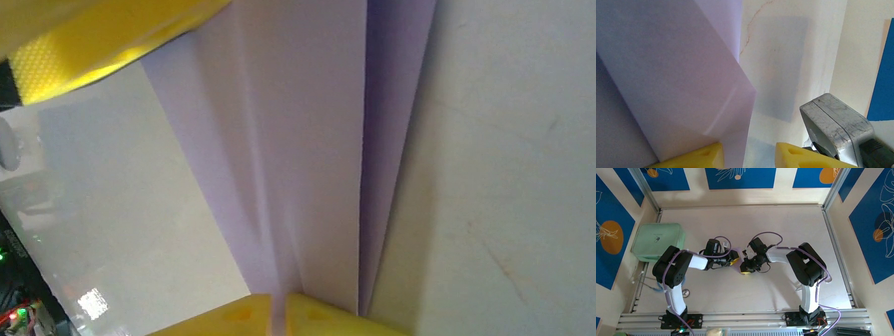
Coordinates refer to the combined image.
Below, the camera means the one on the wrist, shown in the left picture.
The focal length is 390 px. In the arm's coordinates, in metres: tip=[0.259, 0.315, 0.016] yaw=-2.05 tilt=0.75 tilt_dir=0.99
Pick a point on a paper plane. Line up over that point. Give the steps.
Paper plane: pixel (306, 132)
Going straight down, the gripper lands at: (291, 303)
Gap right in the picture ~ 0.003 m
Gap up in the picture ~ 0.046 m
Picture right, in the arm's axes = (cos(yaw), sin(yaw)) = (cos(-2.05), sin(-2.05)) = (-0.461, -0.887)
Picture up, in the arm's axes = (-sin(yaw), cos(yaw)) = (0.887, -0.461)
Move = gap right * picture right + gap up * picture up = 0.003 * (-0.461, -0.887) + 0.046 * (0.887, -0.461) = (0.039, -0.024) m
Target = tip + move = (0.259, 0.315) + (0.039, -0.024) = (0.298, 0.291) m
Distance to move = sqrt(0.039**2 + (-0.024)**2) = 0.046 m
Lined up before the move (within 0.02 m)? 0.046 >= 0.02, so no
